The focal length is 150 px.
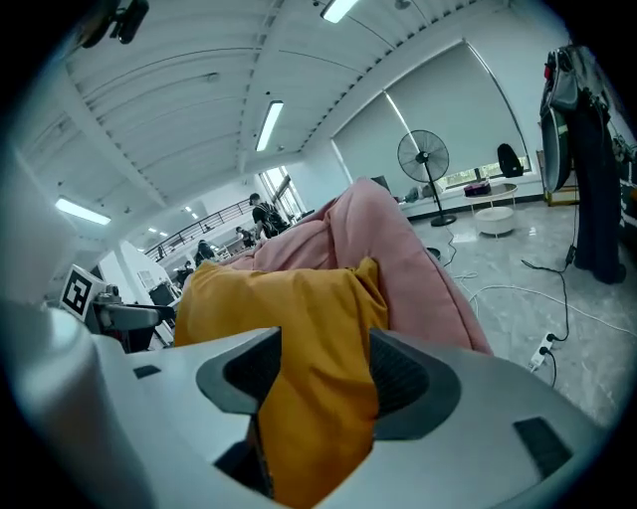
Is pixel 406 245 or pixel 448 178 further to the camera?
pixel 448 178

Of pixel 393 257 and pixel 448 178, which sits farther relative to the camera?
pixel 448 178

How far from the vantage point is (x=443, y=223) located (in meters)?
1.93

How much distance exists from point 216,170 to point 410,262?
4184 millimetres

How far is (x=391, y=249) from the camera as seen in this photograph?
0.17m

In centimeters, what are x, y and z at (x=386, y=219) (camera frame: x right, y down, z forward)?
(8.8, -4.9, 18.7)

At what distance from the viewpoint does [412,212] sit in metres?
2.69

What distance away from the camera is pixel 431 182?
1831 mm

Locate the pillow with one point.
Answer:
(300,329)

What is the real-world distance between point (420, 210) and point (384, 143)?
1.55 metres

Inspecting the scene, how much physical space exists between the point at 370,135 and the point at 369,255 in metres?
3.68

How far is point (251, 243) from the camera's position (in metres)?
5.00

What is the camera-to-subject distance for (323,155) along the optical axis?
3.66 m

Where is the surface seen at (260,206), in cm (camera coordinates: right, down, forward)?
(-98.7, -81.7, 229.5)

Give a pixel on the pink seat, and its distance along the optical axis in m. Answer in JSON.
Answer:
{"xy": [398, 250], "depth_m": 0.164}

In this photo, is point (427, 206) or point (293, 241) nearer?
point (293, 241)

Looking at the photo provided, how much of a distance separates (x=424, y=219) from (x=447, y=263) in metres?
1.81

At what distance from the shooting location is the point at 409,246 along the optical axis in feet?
0.52

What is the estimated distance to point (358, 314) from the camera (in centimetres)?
15.8
